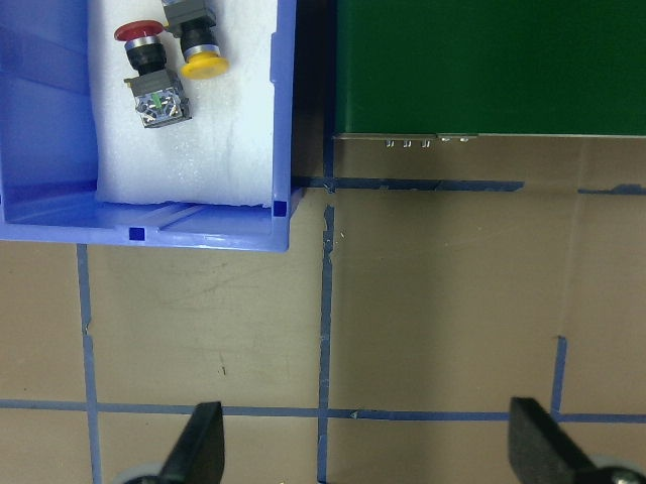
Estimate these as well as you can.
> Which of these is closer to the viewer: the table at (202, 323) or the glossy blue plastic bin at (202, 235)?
the glossy blue plastic bin
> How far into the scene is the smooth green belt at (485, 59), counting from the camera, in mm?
approx. 351mm
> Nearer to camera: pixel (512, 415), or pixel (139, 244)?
pixel (512, 415)
